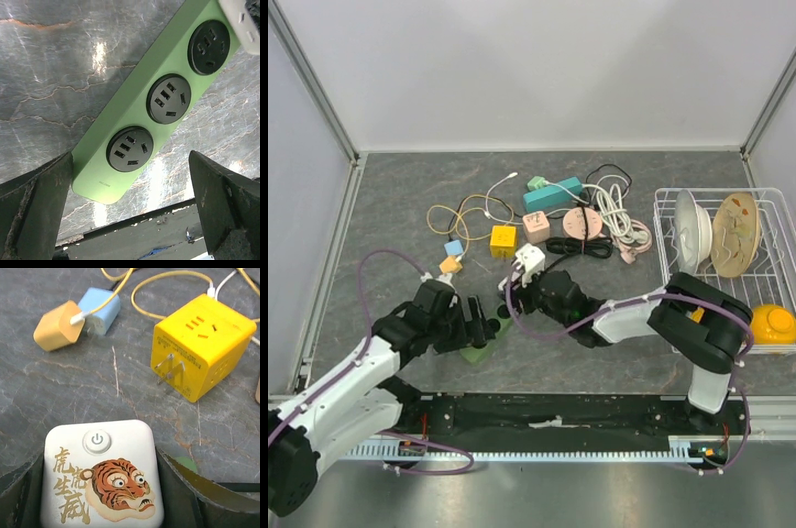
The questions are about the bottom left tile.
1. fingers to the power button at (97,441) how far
32 millimeters
